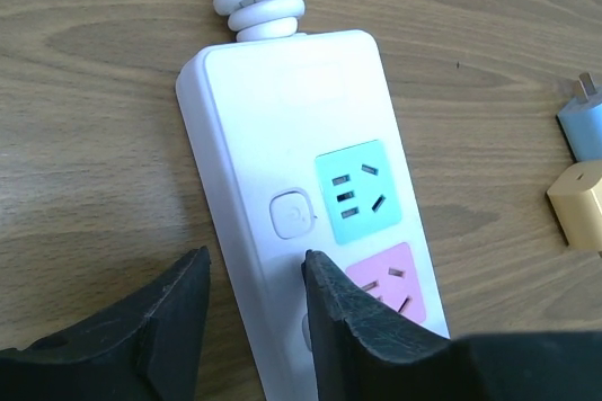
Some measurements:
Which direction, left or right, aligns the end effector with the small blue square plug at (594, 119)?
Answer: Right.
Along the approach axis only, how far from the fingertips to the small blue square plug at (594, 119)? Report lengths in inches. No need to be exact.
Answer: Approximately 5 in.
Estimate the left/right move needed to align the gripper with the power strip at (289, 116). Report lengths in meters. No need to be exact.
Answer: Right: 0.01 m.
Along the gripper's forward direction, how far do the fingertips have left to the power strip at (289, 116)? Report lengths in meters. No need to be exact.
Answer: Approximately 0.04 m.
